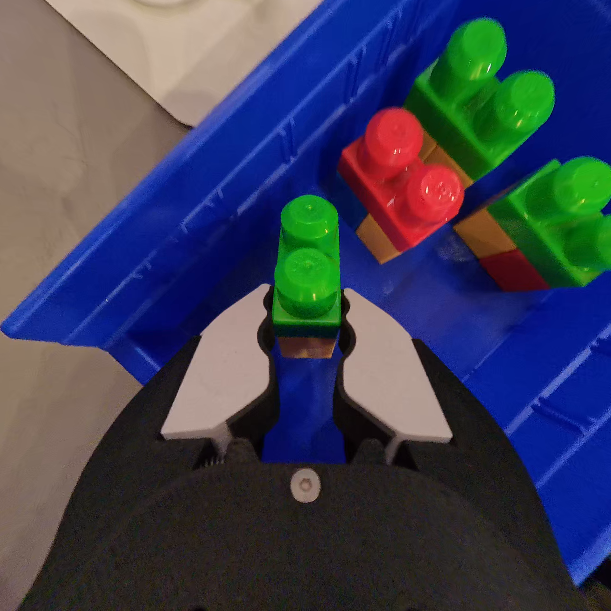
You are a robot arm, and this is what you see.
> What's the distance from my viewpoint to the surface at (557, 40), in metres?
Approximately 0.132 m.
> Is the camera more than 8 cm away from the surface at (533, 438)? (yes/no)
yes
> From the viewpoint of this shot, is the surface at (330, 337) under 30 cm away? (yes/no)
yes
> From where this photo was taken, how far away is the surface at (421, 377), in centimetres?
Looks like 7.8 cm.
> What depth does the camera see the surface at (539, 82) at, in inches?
Its depth is about 4.5 in.
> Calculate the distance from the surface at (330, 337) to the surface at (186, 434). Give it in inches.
About 3.0 in.
